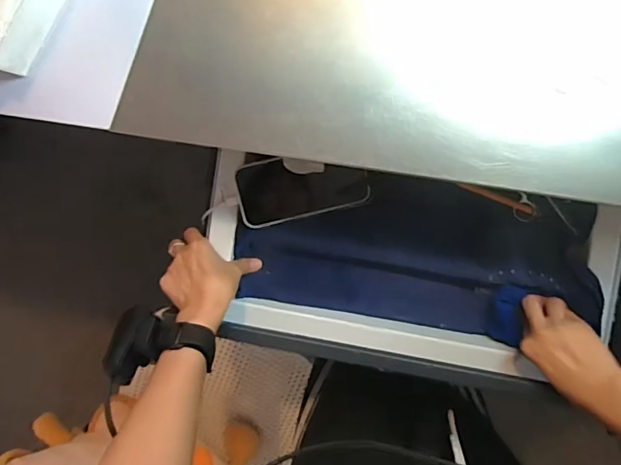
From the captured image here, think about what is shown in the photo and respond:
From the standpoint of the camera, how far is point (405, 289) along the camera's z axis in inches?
22.70

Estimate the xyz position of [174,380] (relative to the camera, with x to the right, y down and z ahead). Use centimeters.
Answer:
(-11.4, 12.2, 41.6)

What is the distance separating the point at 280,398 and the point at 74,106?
593 millimetres

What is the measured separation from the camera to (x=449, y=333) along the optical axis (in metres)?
0.563

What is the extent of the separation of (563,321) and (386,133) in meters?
0.267

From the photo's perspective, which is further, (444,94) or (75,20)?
(75,20)

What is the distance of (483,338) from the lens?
55.8 cm

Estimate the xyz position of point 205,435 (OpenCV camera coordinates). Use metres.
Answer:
(-0.187, 0.362, 0.901)

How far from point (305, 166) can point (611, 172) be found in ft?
0.930

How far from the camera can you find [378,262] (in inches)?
22.31

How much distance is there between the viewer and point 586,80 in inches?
14.22

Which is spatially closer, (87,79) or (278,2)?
(278,2)

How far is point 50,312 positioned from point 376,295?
6.462 feet

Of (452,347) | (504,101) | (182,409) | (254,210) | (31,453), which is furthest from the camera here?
(254,210)

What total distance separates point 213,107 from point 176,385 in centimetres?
24.0

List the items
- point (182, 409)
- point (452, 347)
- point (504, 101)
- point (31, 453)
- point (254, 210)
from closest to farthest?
point (504, 101)
point (182, 409)
point (452, 347)
point (31, 453)
point (254, 210)

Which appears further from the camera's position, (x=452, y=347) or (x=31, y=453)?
(x=31, y=453)

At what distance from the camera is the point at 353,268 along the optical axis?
579mm

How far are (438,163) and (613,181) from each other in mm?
138

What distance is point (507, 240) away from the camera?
21.13 inches

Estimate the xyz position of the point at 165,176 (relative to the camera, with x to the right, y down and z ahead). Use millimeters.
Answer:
(-406, -162, 1333)

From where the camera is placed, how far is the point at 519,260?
1.741ft

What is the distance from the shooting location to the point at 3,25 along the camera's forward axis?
39.0cm
